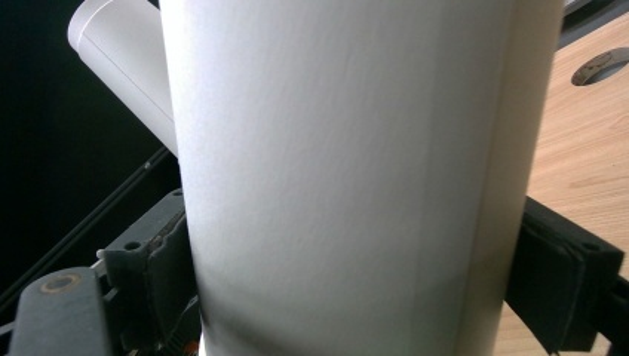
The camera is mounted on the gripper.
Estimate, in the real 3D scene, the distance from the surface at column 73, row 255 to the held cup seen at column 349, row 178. 56in
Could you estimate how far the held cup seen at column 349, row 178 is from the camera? 2in
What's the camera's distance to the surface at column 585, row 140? 11in
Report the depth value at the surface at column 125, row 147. 49in
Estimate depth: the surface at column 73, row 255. 45in
